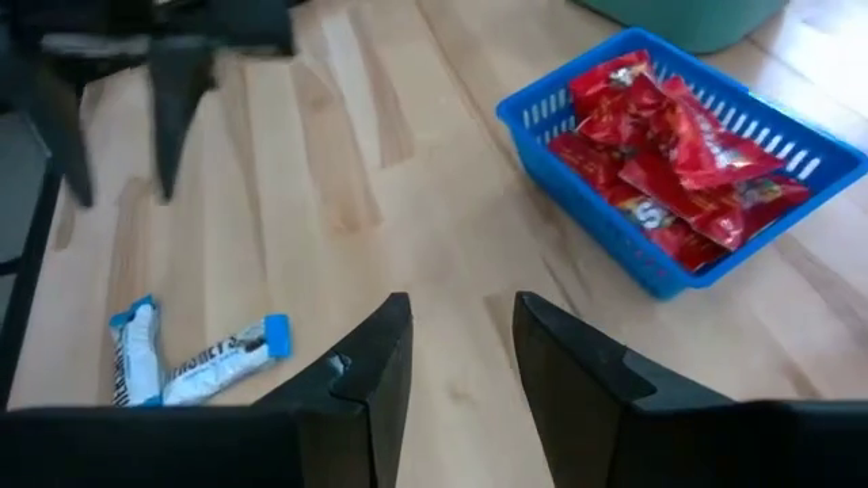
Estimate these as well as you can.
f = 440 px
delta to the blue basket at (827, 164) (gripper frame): 18.4 cm right / 1.5 cm up / 11.9 cm forward
